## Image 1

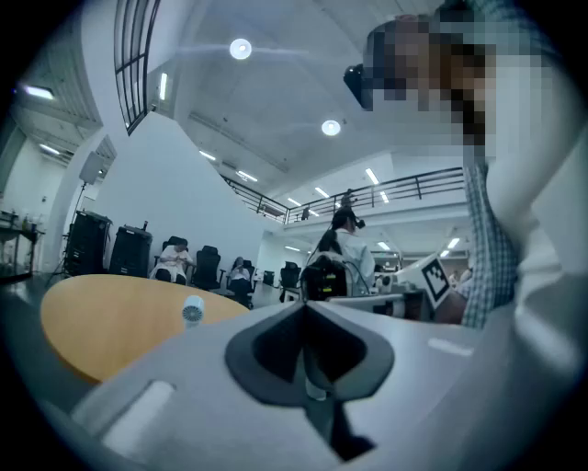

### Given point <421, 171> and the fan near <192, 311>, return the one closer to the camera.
The fan near <192, 311>.

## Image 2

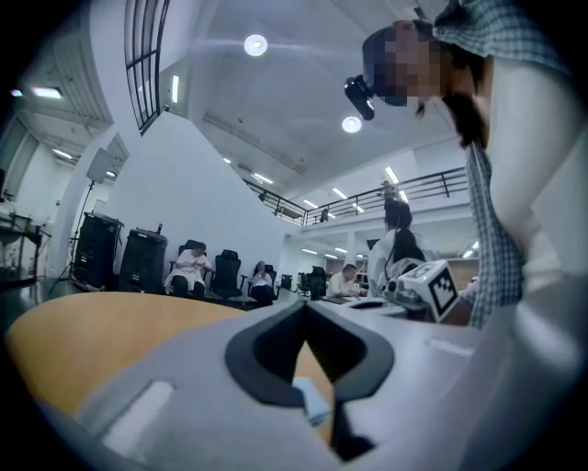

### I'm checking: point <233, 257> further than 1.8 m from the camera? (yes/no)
Yes.

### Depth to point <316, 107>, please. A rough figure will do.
3.2 m.

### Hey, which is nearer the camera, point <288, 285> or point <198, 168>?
Point <198, 168>.

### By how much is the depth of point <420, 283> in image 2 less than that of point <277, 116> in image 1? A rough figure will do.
3.5 m.

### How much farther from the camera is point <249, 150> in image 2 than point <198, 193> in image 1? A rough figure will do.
2.6 m.

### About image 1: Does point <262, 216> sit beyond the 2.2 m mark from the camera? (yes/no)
Yes.

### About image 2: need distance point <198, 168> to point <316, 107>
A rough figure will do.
3.6 m.

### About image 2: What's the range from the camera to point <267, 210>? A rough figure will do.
3.3 m.

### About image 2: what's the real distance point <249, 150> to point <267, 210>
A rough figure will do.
3.7 m.

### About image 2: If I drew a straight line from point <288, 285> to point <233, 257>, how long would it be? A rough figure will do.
3.6 m.

